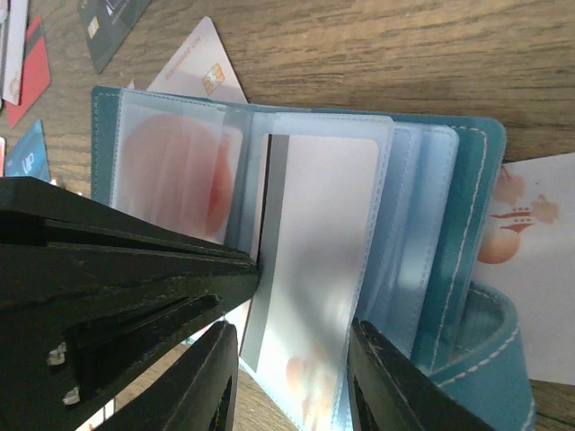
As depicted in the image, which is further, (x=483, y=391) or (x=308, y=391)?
(x=308, y=391)

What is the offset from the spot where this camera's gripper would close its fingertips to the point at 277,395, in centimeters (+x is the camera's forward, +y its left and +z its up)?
(2.2, 0.4, -2.6)

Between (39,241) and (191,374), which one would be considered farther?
(39,241)

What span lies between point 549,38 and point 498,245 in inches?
2.01

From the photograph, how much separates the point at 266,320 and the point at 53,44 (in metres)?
0.248

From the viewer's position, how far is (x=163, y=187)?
141 mm

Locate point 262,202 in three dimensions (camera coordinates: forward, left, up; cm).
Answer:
(12.2, 0.8, 0.4)

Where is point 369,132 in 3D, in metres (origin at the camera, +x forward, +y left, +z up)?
(0.086, -0.021, 0.020)

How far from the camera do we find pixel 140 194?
0.486 feet

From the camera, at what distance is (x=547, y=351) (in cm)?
8.4

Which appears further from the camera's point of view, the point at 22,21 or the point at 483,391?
the point at 22,21

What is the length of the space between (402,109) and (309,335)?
7.3 centimetres

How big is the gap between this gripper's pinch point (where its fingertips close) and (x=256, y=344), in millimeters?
35

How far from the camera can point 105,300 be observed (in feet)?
0.283

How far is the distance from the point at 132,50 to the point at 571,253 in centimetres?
20.4

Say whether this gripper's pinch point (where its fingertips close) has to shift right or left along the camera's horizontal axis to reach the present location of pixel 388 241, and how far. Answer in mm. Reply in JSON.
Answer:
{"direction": "right", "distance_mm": 25}

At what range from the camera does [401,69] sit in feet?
0.338

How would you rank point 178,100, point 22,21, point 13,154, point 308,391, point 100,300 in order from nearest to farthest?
point 100,300, point 308,391, point 178,100, point 22,21, point 13,154

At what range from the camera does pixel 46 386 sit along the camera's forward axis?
0.085m

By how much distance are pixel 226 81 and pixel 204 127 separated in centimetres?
2.7

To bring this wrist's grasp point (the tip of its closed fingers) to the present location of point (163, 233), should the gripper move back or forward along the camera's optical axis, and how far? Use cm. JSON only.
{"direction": "forward", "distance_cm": 1.8}

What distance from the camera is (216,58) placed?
0.480 ft

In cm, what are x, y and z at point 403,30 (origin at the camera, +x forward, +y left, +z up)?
(10.2, -3.5, 5.4)

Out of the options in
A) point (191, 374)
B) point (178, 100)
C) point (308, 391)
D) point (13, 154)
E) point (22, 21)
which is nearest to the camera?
point (191, 374)

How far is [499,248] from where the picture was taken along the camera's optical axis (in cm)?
8.9

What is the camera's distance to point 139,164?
0.145m

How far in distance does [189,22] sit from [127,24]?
52mm
